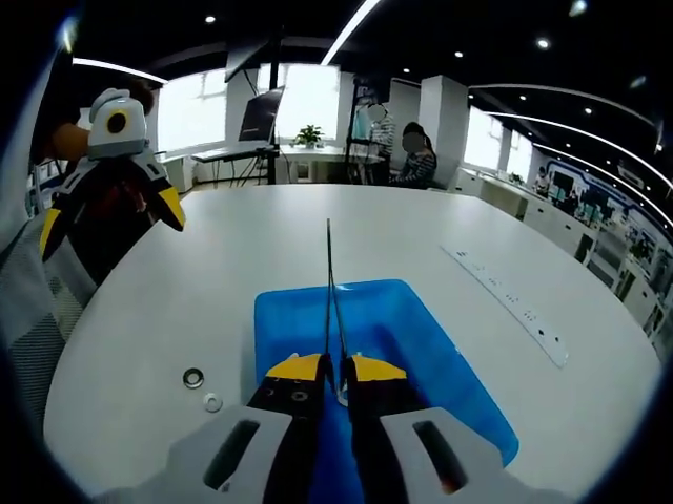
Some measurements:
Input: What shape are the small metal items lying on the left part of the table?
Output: Round, like rings
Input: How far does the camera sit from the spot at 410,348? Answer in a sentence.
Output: Along the camera's viewing axis, the spot at 410,348 is 16.2 cm out.
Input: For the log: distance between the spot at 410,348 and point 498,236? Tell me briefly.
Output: Straight-line distance, the spot at 410,348 to point 498,236: 48.0 cm.
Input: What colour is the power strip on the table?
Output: White
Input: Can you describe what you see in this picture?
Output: Your gripper is over a blue tray on a white table with a power strip and two small metal rings, while another gripper is visible at the left and people sit in the office behind.
